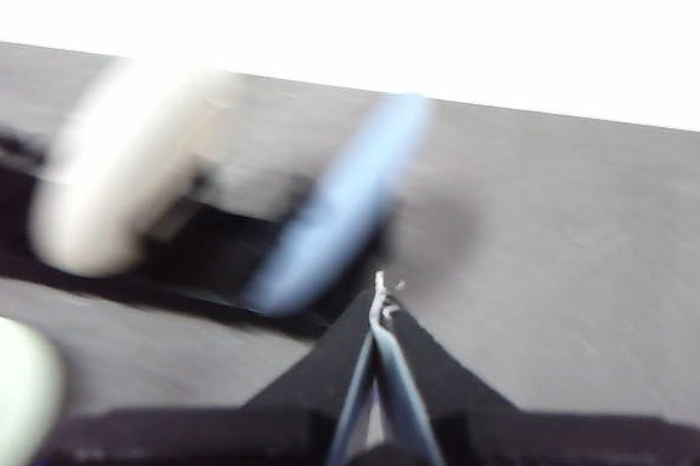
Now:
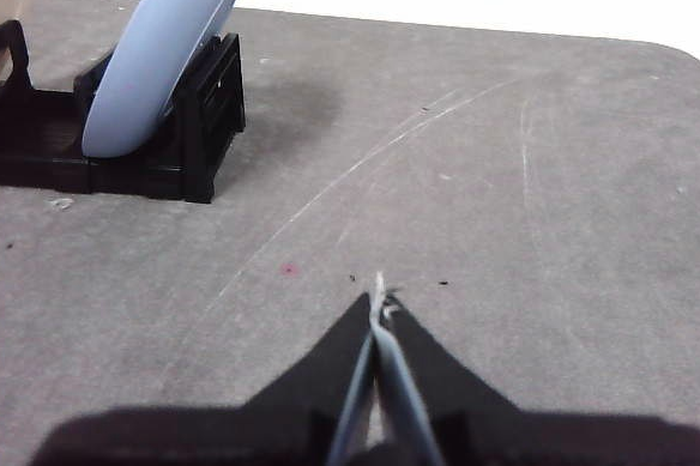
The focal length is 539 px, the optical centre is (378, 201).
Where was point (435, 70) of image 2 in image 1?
[589, 184]
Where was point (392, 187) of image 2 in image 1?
[533, 352]
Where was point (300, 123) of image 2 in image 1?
[445, 254]
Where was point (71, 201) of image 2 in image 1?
[242, 339]
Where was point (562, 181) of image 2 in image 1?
out of view
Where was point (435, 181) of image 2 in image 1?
[580, 349]
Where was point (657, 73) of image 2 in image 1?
out of view
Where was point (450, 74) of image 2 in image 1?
[605, 192]
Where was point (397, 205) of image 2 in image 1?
[537, 379]
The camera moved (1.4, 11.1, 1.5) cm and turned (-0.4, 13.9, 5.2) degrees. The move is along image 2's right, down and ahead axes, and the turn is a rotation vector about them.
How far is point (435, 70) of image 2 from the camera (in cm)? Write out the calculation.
In image 1: (589, 184)
Lens distortion: small
With the camera's turn undone = (589, 184) rotated by (0.4, -13.9, -5.2) degrees = (447, 169)
Parallax in y = 169 - 70 = 99 px
Pixels from centre = 169 - 201 = -32 px
Depth = (focal length * move down - pixels from centre * move ahead) / parallax = (539 * 11.1 - (-32) * 1.5) / 99 = (5982.9 - (-48)) / 99 = 6030.9 / 99 = 60.9 cm
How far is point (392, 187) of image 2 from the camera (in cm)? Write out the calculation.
In image 1: (533, 352)
Lens distortion: small
With the camera's turn undone = (533, 352) rotated by (0.4, -13.9, -5.2) degrees = (410, 334)
Parallax in y = 334 - 187 = 147 px
Pixels from centre = 334 - 201 = 133 px
Depth = (focal length * move down - pixels from centre * move ahead) / parallax = (539 * 11.1 - 133 * 1.5) / 147 = (5982.9 - 199.5) / 147 = 5783.4 / 147 = 39.3 cm
